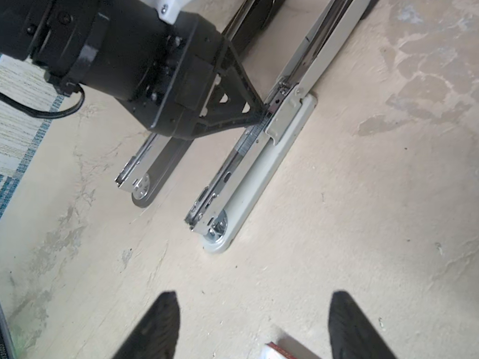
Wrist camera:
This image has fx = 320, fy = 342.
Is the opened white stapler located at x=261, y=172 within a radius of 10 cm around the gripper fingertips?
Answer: No
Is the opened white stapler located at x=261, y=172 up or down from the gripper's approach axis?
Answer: Down
